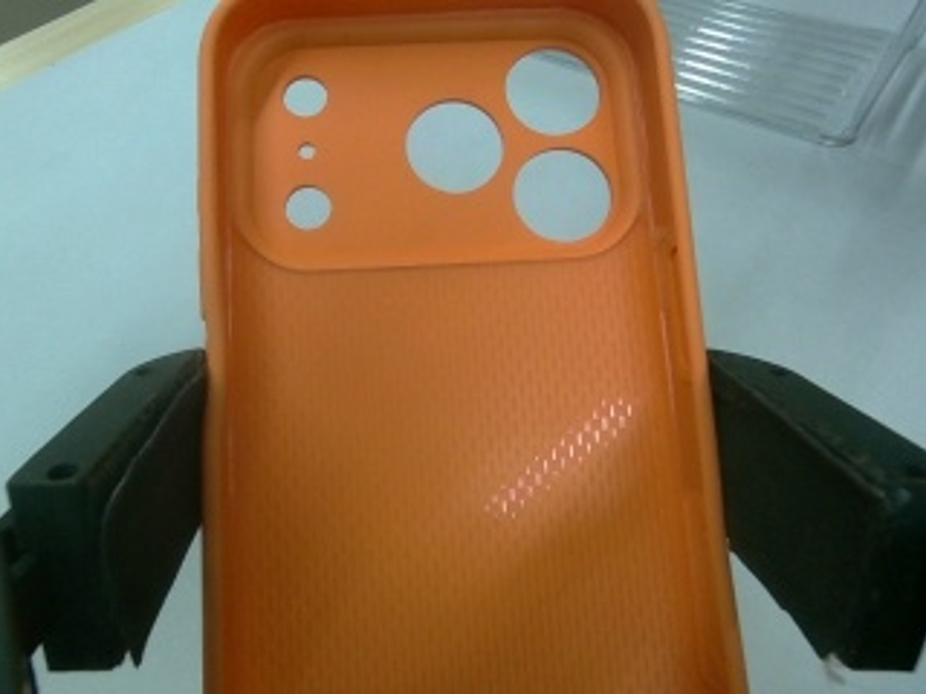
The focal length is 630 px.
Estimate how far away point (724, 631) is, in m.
0.080
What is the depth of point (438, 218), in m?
0.096
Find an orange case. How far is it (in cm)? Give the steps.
Location: (464, 542)
Opposite edges: (208, 350), (700, 344)
Span in the image = √((700 - 208)² + (350 - 344)²) = 492 px
Real span ≈ 6.7 cm
Depth = focal length × real span / span in the image = 630 × 6.7 / 492 = 8.6 cm
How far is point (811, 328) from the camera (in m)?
0.196
